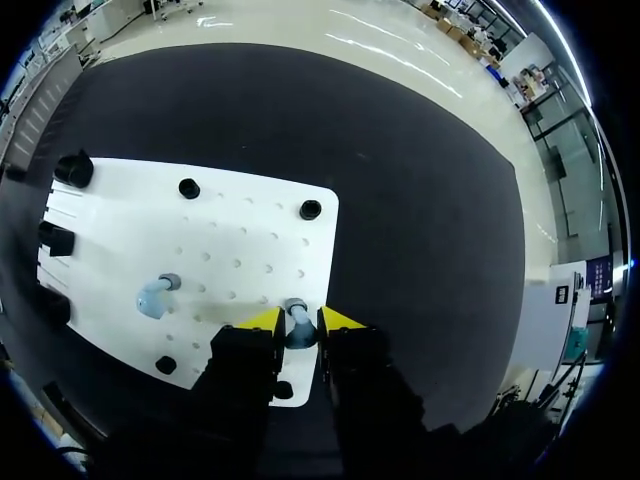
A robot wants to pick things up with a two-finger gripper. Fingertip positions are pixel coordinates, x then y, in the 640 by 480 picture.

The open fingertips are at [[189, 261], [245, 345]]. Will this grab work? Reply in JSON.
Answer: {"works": false, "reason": "misses"}

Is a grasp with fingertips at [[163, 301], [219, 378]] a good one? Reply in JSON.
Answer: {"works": false, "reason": "finger_hits_object"}

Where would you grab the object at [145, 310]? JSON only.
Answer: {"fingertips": [[135, 302], [204, 288]]}

